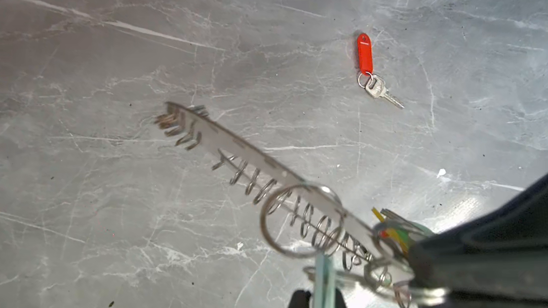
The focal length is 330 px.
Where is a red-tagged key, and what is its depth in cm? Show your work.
Position in the image: (363, 41)
Opposite edges: (362, 33), (366, 72)
Size in the image = √((366 - 362)² + (72 - 33)²) = 39 px
Actual size ≈ 4.5 cm
Distance = focal length · actual size / size in the image = 330 · 4.5 / 39 = 38.1 cm
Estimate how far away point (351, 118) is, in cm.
39.5
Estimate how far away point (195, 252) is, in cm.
35.7
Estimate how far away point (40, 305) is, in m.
0.333
